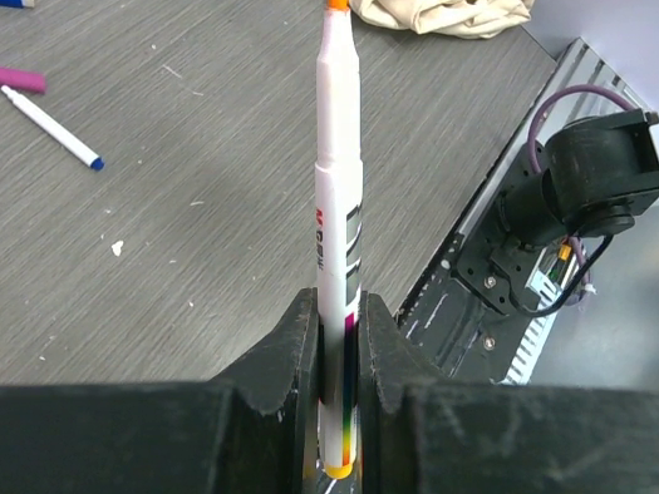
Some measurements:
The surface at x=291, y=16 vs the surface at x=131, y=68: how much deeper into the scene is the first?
76 mm
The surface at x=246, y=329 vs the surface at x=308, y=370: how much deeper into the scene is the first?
262 mm
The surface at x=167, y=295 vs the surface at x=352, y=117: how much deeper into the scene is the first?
250 mm
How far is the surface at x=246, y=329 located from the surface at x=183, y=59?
225 mm
